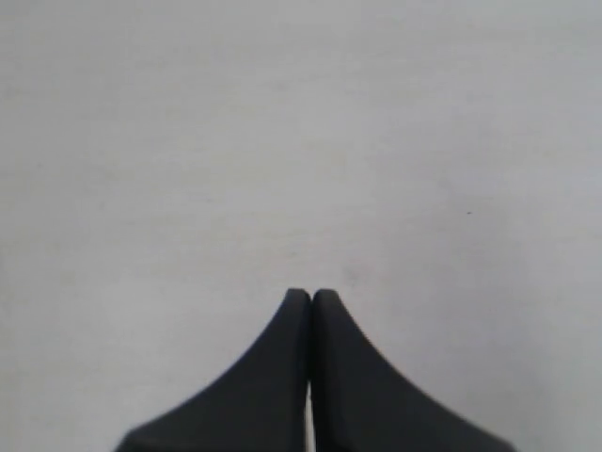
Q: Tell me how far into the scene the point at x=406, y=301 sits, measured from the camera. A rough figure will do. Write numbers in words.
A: thirty-five centimetres
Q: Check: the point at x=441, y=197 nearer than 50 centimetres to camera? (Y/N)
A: Y
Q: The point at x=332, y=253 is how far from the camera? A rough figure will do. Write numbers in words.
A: thirty-five centimetres
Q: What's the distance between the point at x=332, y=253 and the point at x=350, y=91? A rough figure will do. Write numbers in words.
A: fourteen centimetres
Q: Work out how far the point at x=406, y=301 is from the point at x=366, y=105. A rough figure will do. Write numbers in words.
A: seventeen centimetres
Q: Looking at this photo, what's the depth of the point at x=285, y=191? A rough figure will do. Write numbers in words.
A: thirty-seven centimetres
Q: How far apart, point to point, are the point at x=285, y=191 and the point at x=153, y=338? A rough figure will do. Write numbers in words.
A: fourteen centimetres
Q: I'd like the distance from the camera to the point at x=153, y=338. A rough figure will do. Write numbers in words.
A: thirty-two centimetres
